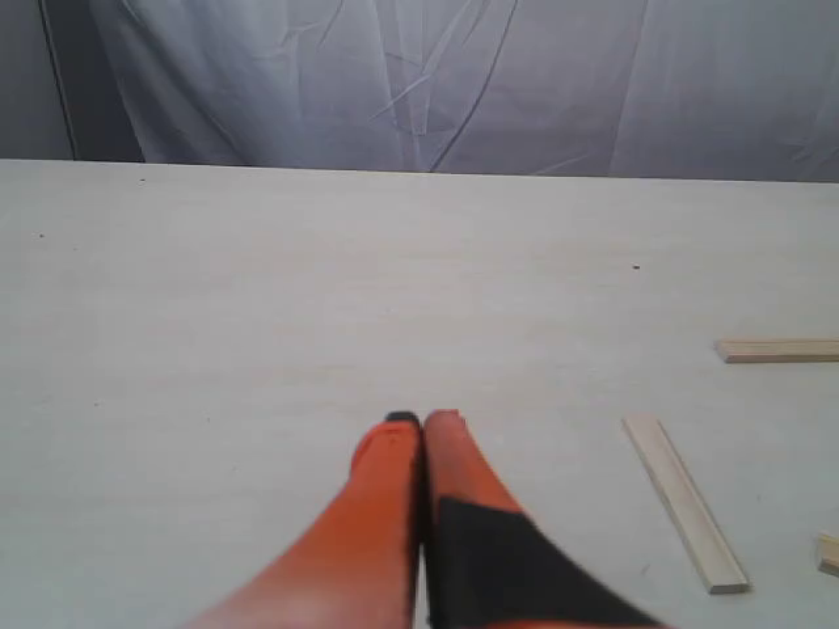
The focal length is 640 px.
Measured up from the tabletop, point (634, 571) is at 0 centimetres.
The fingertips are 18 centimetres off the tabletop.
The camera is 27 centimetres above the tabletop.
